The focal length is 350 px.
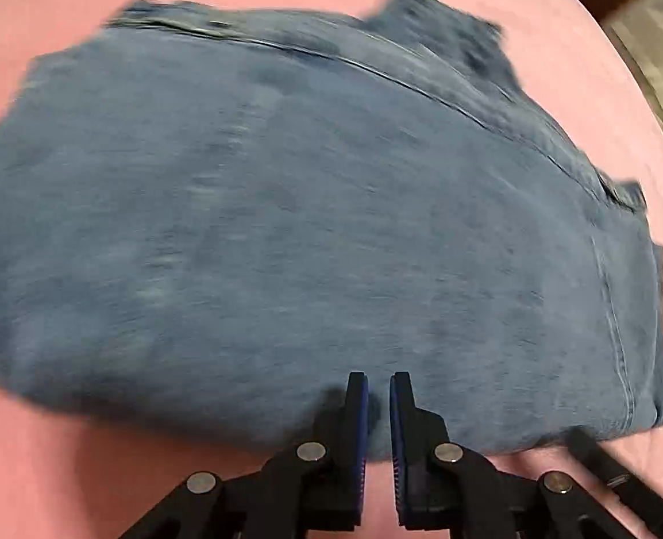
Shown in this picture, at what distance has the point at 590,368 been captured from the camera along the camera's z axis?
0.561ft

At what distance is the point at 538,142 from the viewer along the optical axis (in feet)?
0.71

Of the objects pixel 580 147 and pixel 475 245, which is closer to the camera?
pixel 475 245

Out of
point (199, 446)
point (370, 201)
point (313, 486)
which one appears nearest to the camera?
point (313, 486)

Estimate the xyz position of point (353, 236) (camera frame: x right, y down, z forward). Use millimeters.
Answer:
(9, -14, 145)

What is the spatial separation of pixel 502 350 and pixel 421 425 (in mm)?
87

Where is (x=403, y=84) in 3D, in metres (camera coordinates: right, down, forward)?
(0.039, -0.111, 0.188)

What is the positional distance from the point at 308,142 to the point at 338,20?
0.428 ft

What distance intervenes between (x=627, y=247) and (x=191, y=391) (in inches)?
12.98

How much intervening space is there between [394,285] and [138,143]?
0.419ft

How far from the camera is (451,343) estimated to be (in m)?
0.14

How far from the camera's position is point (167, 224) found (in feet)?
0.40

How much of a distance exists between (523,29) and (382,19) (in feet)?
0.97

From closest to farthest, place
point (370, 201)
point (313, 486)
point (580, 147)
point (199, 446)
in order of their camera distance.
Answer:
point (313, 486) → point (199, 446) → point (370, 201) → point (580, 147)

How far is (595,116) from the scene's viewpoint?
0.32 metres

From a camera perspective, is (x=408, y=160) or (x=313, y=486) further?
(x=408, y=160)

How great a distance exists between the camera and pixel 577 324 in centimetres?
17.9

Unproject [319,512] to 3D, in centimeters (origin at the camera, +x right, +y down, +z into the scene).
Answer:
(-0.4, 5.1, 6.2)

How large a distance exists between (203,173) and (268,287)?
55mm

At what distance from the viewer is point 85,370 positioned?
0.10 m

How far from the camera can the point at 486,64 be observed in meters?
0.22

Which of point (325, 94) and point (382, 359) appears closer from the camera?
point (382, 359)

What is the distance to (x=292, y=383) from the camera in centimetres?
12.0
